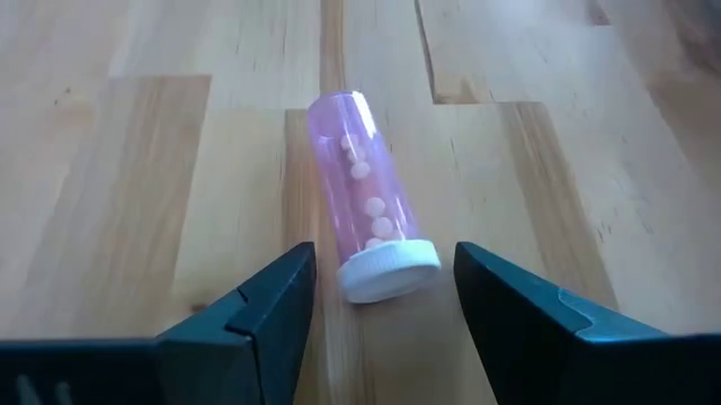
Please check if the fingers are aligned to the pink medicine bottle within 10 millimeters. no
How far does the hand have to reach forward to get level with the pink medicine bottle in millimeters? 17
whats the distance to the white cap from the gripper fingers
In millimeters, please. 16
